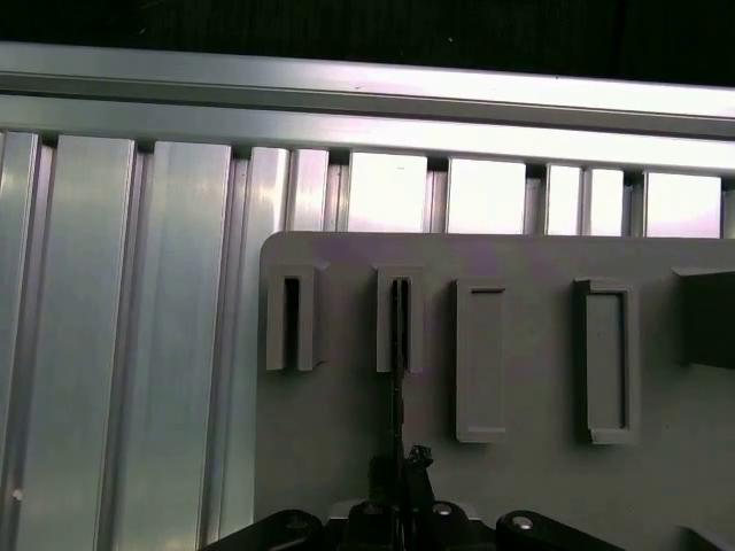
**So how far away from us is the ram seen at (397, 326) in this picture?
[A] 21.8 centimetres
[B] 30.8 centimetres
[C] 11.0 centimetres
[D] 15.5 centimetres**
[D]

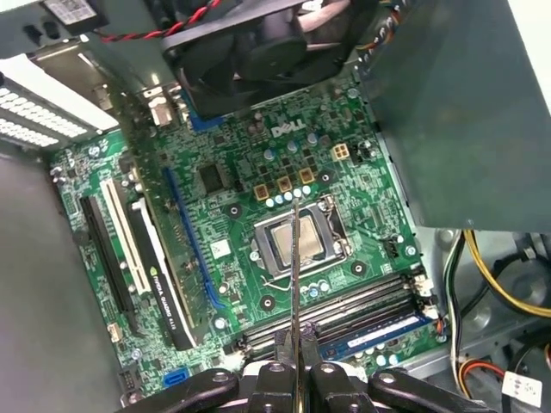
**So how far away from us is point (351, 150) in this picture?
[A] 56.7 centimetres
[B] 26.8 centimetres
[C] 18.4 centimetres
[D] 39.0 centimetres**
[B]

